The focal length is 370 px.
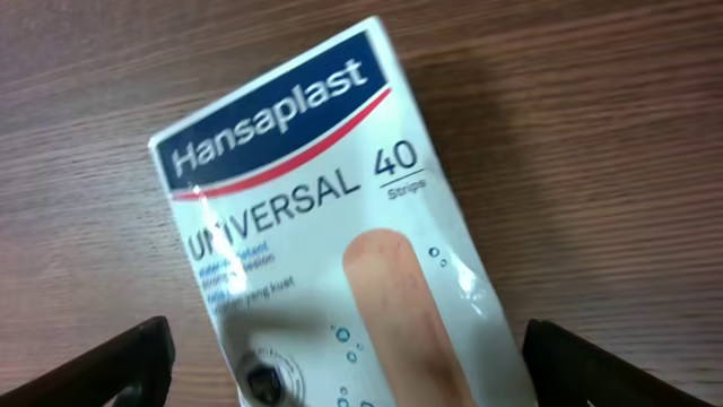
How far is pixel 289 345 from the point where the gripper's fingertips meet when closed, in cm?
2.1

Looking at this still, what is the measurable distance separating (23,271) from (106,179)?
0.220ft

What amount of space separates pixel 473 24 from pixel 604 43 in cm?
4.3

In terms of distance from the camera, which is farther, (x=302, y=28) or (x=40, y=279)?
(x=40, y=279)

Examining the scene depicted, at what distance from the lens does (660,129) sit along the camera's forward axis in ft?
0.380

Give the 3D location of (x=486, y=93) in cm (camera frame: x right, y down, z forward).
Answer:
(4.5, -3.8, 12.8)

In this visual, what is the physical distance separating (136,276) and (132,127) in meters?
0.066

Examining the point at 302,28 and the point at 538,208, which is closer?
the point at 538,208

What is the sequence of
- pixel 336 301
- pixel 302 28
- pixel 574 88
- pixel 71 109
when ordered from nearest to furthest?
1. pixel 336 301
2. pixel 574 88
3. pixel 302 28
4. pixel 71 109

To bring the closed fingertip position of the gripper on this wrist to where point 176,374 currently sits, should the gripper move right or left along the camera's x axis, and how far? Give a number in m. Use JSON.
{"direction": "left", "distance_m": 0.077}

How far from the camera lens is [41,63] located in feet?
0.573

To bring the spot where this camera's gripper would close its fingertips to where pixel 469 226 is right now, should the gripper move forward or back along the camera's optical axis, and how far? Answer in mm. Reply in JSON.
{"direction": "forward", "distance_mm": 34}

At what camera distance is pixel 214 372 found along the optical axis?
15.1 centimetres

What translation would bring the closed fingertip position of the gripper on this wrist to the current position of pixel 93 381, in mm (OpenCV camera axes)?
(-47, -3, -30)

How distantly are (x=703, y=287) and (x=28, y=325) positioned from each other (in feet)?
0.904

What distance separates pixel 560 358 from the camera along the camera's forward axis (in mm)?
81

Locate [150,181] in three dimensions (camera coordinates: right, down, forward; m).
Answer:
(-0.091, -0.009, 0.160)

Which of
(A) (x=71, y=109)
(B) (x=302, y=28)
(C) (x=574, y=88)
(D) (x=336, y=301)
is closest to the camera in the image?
(D) (x=336, y=301)

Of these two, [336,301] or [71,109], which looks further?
[71,109]

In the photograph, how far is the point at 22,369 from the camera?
177mm

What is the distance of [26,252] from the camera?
176 mm

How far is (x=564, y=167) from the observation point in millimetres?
122

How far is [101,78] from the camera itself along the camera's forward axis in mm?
167

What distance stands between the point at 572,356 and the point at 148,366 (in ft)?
0.306

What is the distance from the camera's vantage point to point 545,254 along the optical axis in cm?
12.3

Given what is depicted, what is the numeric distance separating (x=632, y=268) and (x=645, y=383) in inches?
2.70

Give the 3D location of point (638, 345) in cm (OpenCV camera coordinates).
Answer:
(9.0, 4.6, 11.6)
